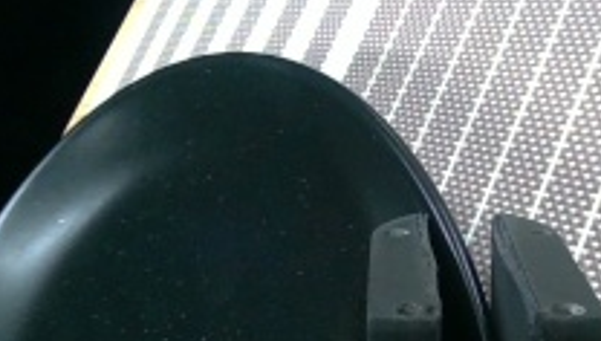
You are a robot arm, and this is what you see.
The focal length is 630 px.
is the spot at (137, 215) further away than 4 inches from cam Yes.
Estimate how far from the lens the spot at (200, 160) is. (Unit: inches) Somewhere near 7.3 inches.
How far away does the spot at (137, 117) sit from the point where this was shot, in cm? Around 20.0 centimetres.
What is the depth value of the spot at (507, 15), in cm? Looks like 15.7 centimetres.
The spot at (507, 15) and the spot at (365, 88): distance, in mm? I get 45 millimetres.
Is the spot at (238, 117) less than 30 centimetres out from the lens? Yes.
